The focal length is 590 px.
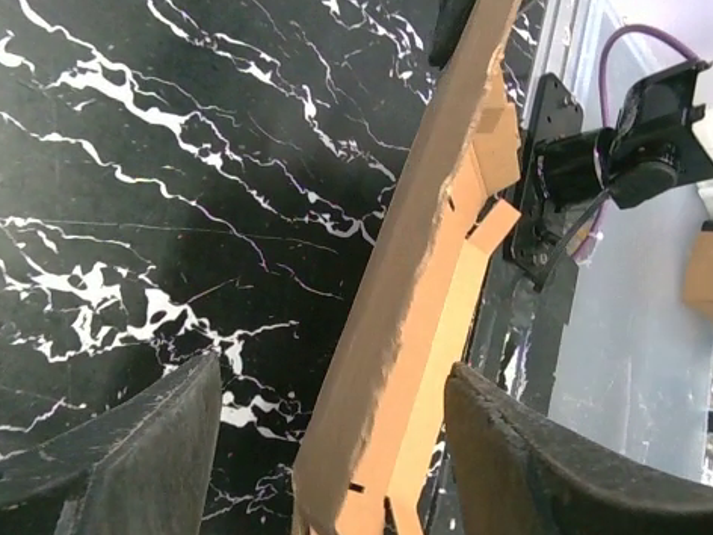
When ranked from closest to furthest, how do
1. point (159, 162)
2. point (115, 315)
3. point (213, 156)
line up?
point (115, 315) < point (159, 162) < point (213, 156)

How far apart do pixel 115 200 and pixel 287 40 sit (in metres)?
0.156

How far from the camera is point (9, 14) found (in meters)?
0.268

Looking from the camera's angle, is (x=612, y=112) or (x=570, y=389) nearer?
(x=570, y=389)

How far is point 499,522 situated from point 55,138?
10.49 inches

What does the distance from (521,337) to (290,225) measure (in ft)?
0.829

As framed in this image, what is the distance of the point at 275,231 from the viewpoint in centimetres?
35.4

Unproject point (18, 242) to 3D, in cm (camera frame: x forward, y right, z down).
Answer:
(26.0, -15.1, -1.1)

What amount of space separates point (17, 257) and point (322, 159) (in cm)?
19.1

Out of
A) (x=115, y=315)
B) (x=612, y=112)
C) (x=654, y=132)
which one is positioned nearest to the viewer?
(x=115, y=315)

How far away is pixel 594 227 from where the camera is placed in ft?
2.018

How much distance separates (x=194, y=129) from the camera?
0.325 m

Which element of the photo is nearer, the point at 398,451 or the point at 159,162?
the point at 159,162

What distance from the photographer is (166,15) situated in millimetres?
321

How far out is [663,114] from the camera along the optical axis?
443mm

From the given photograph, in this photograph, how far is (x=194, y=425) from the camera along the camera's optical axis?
0.116m

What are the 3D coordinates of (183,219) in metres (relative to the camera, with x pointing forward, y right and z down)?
(0.314, -0.092, -0.025)

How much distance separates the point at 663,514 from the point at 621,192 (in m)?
0.477

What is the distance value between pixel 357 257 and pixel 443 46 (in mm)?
176

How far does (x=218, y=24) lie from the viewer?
342 millimetres

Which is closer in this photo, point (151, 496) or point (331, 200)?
point (151, 496)

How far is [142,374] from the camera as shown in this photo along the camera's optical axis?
29.0cm

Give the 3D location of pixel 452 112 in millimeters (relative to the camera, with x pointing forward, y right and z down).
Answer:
(192, 30, -49)
